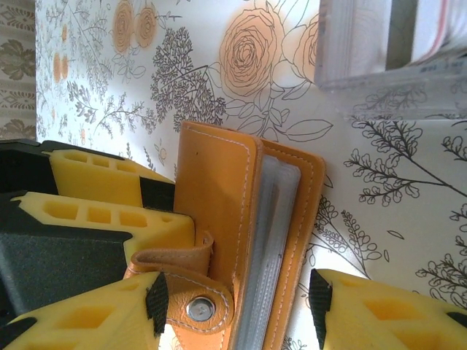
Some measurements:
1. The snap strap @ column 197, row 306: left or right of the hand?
left
